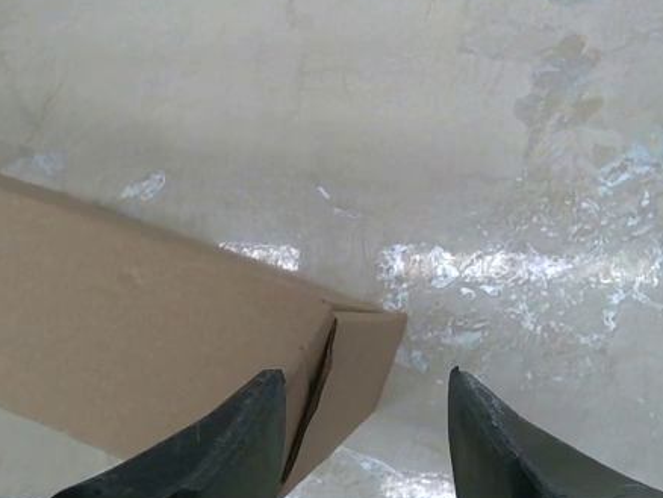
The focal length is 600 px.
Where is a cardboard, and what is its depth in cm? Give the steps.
Pixel: (94, 323)
Edges: (69, 433), (143, 225)
Span in pixels = √((143 − 69)² + (433 − 225)²) = 221 px
True span ≈ 6.5 cm
Distance = focal length × true span ÷ span in pixels = 600 × 6.5 ÷ 221 = 17.6 cm
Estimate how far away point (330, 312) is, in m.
0.164
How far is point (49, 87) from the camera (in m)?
0.392
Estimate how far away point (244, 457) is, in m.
0.099
